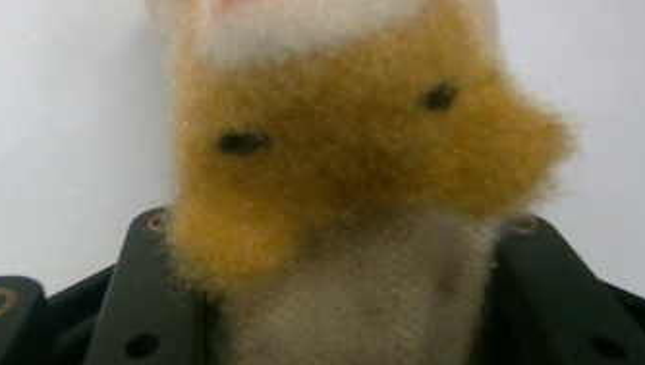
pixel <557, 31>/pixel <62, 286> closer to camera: pixel <62, 286>
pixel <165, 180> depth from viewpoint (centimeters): 13.7
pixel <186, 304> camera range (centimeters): 6.3
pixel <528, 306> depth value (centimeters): 6.6
